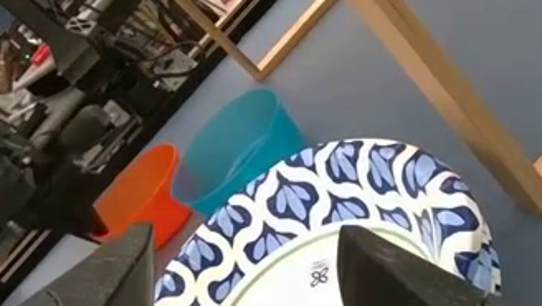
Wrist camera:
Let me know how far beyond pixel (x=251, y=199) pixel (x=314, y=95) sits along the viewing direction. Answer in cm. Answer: ~16.9 cm
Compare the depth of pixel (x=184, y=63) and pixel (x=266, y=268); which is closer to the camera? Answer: Pixel (x=266, y=268)
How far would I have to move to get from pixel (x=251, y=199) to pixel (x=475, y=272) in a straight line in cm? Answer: ~14.4 cm
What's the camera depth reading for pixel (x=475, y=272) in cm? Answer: ~18.5 cm
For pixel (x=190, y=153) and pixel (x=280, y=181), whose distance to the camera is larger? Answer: Pixel (x=190, y=153)
